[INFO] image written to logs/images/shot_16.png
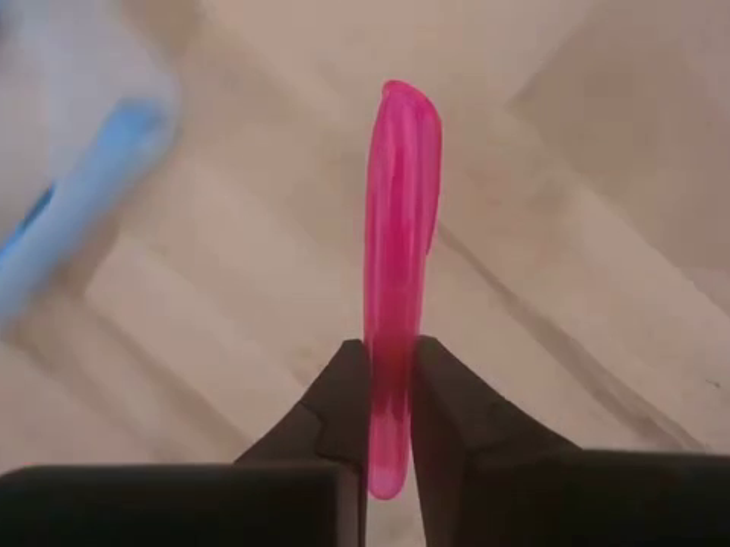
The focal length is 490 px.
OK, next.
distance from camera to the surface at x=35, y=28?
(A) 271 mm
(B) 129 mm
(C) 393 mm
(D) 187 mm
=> D
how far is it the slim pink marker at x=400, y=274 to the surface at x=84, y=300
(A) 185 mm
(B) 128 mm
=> A
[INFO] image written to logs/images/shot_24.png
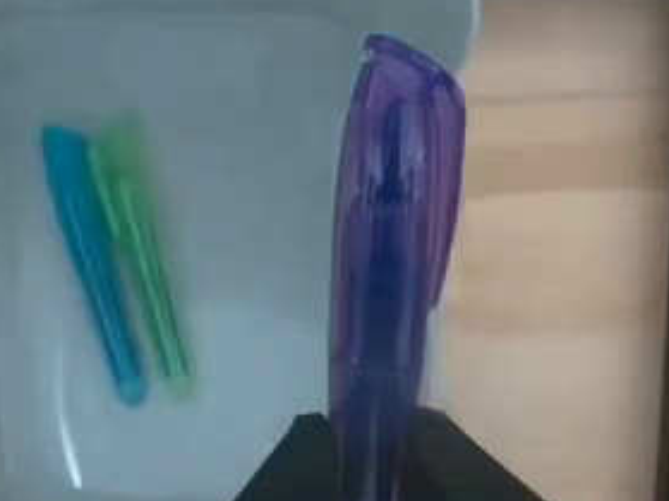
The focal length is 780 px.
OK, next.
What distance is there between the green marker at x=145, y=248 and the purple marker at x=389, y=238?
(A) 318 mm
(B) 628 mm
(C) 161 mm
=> C
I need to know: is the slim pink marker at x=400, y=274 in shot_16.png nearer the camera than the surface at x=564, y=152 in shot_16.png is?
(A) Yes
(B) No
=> A
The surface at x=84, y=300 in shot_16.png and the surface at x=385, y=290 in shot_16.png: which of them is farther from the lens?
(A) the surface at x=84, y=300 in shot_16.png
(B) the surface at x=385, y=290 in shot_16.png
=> A
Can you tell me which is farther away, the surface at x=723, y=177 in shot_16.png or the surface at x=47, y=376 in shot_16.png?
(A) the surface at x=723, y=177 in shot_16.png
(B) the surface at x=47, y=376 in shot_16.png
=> B
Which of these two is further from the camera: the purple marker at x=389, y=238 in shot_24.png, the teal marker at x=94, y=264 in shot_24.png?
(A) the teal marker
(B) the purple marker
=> A
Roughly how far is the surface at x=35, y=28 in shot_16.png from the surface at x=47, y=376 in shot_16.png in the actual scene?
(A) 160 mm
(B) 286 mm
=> A
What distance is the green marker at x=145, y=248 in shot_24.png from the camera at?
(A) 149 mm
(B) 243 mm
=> B
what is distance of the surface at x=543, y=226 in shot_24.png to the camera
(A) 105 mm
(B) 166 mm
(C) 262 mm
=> C
